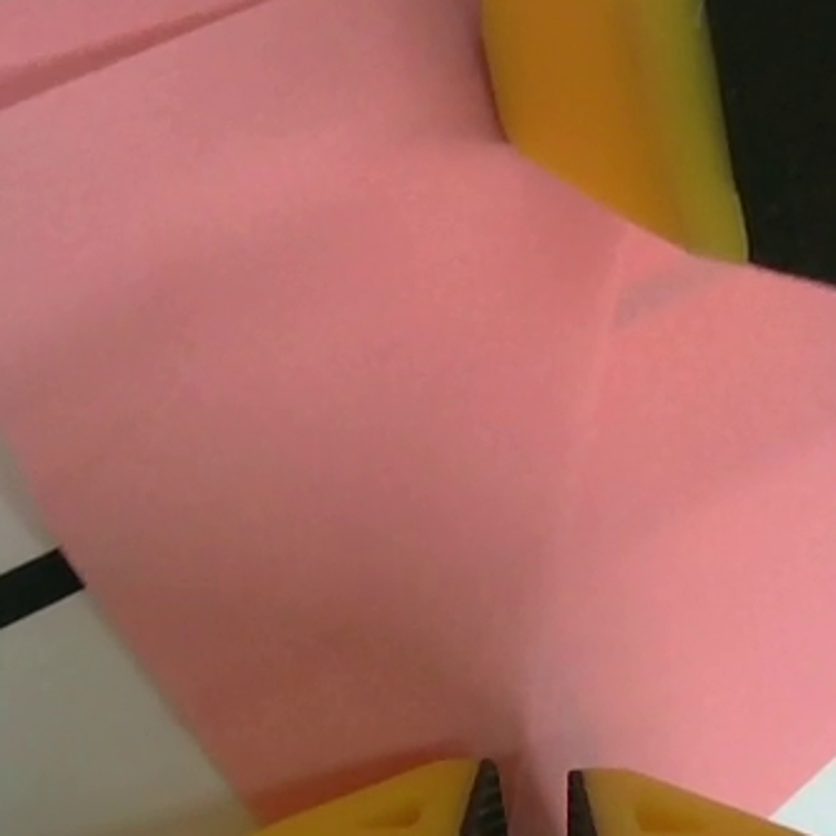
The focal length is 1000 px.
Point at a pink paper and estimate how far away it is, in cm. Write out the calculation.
Pixel: (410, 480)
Opposite edges: (140, 56), (789, 792)
Size in the image = sqrt((789 - 140)**2 + (792 - 56)**2) = 981 px
Real size ~ 9.9 cm
Depth = focal length * real size / size in the image = 1000 * 9.9 / 981 = 10.1 cm
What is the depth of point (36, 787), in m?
0.08
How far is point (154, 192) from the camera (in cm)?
8.4
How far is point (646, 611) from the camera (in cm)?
10.4
